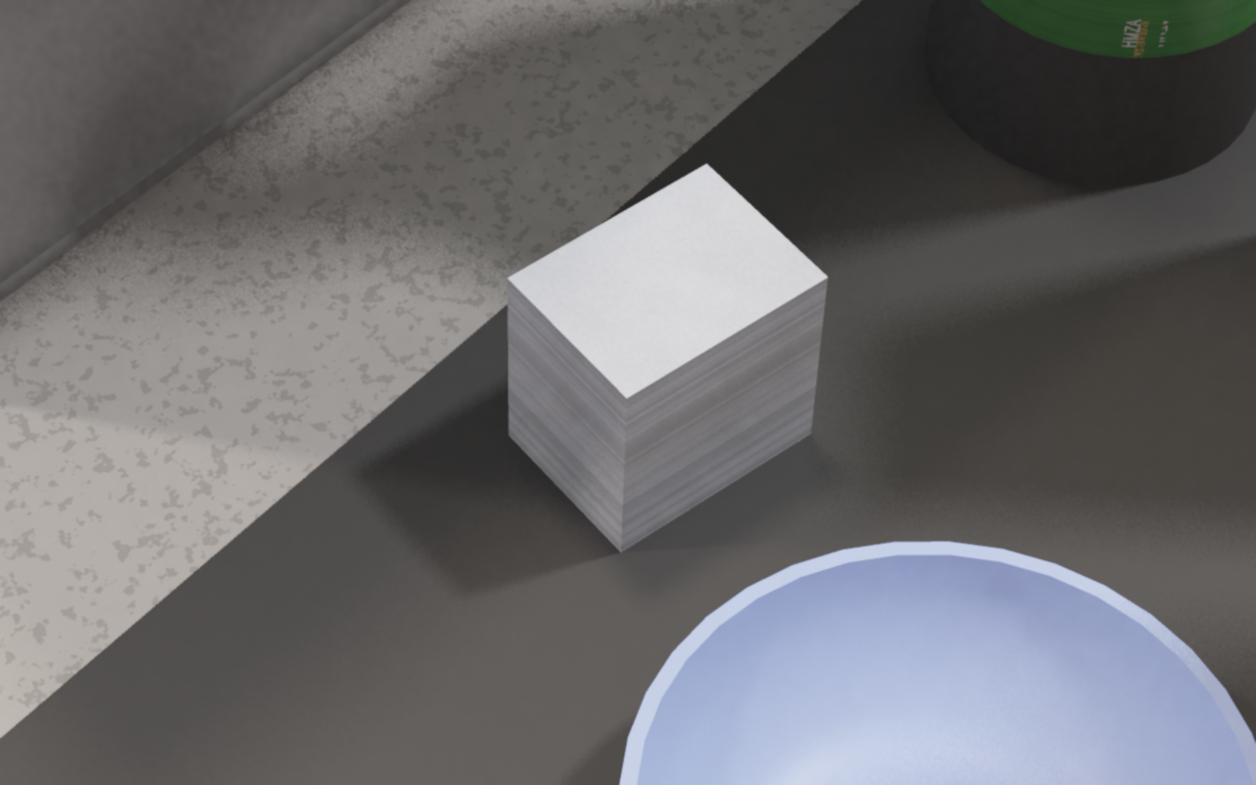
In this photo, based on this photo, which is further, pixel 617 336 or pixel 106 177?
pixel 106 177

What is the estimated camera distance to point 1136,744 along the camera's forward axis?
61.4cm

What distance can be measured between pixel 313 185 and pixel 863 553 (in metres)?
0.17

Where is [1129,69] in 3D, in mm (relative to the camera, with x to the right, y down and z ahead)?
(105, -68, 693)

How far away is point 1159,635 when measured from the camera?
60.9 cm

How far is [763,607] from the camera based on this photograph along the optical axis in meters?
0.61

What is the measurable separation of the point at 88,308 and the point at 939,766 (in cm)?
20.6

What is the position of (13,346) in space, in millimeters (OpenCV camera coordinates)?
(-128, -9, 686)

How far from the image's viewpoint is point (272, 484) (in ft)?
2.18

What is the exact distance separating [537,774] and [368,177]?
15.7 cm

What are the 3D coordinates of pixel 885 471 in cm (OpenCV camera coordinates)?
(5.2, 1.6, 67.1)

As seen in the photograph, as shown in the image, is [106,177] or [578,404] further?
[106,177]

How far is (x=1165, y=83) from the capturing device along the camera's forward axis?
0.70 m

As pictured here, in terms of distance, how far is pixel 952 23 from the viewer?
71.6 cm

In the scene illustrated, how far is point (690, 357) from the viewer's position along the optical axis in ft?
2.05

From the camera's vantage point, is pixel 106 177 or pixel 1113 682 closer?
pixel 1113 682

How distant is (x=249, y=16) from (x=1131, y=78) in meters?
0.18

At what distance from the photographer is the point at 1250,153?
2.390 ft

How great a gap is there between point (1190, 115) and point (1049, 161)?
0.03 meters

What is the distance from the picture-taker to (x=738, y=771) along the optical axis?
613mm
